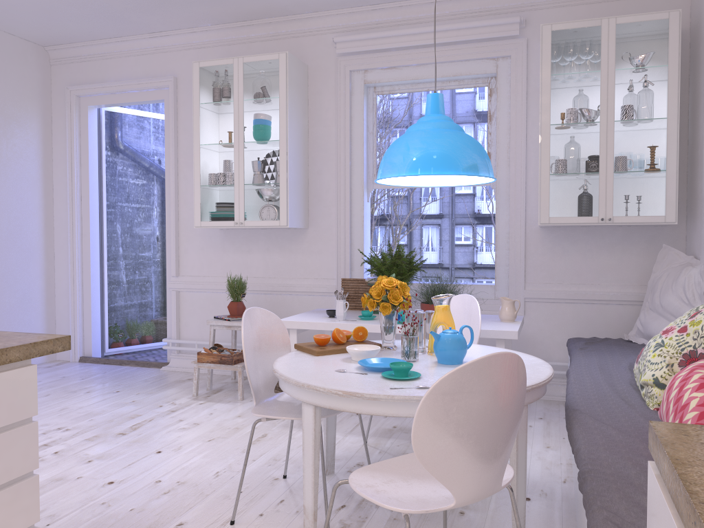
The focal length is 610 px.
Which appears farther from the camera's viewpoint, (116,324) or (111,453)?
(116,324)

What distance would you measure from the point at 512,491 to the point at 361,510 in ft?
3.11

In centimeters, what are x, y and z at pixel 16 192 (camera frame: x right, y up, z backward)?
(-295, 63, -536)

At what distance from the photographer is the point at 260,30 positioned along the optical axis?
5.01 metres

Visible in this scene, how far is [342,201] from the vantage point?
4.85 meters

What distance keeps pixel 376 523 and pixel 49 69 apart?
5229mm

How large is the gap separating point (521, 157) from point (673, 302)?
1.43 m

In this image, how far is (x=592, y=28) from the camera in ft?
12.7

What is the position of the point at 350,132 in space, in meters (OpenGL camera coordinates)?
(-0.01, 1.04, -4.83)

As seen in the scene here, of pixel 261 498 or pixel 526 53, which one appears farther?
pixel 526 53

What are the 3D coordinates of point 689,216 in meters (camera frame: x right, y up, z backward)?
(2.22, 0.31, -4.00)

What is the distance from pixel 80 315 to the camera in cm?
572

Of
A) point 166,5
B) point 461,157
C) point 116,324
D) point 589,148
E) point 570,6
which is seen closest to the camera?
point 461,157

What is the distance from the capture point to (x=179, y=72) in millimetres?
5282

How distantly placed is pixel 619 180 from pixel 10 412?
3537 mm

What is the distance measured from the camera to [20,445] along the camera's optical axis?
5.58 ft

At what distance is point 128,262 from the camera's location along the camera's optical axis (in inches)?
239

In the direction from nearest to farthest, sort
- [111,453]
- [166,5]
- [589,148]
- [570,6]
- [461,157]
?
[461,157], [111,453], [589,148], [570,6], [166,5]

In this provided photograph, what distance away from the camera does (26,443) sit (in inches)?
67.7

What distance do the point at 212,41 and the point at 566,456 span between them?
4.17 meters

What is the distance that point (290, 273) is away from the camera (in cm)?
502

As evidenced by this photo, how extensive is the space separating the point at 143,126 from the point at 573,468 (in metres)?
5.10

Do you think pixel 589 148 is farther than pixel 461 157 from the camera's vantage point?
Yes
